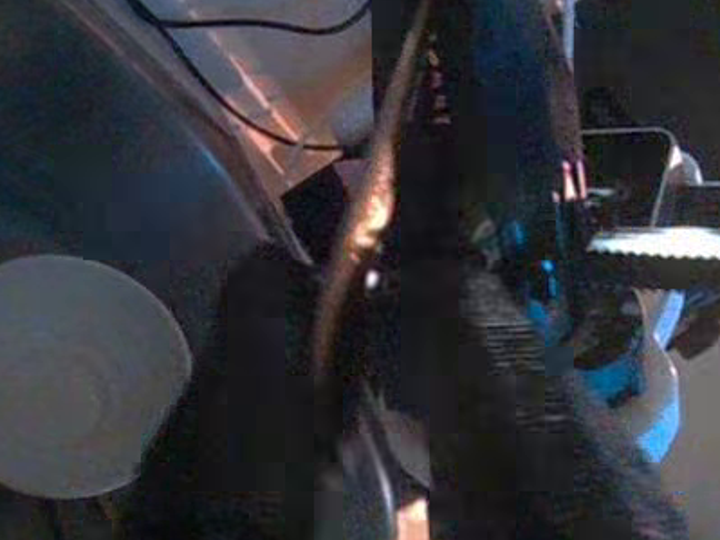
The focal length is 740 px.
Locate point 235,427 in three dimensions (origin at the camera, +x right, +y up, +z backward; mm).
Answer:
(-11, -14, -66)

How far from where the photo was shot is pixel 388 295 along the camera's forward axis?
0.091 meters

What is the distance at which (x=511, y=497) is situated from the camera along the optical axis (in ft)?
0.209

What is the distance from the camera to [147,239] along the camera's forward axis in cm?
56.4

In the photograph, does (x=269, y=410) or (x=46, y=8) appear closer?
(x=269, y=410)

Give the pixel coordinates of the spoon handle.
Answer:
[367,214]

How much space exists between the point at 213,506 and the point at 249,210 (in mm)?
551

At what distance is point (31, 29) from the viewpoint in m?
0.440

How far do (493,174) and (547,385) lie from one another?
2.51 inches

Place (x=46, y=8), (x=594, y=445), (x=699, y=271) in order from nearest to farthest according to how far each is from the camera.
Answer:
1. (x=594, y=445)
2. (x=699, y=271)
3. (x=46, y=8)

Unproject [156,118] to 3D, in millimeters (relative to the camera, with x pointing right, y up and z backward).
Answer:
(-154, 113, -538)

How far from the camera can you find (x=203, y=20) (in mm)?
563

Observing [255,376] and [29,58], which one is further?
[29,58]

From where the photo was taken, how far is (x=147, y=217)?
56.0 cm

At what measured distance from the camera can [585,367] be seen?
0.480 feet

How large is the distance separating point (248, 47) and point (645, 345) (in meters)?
0.520

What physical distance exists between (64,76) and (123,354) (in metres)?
0.195

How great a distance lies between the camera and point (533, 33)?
124mm
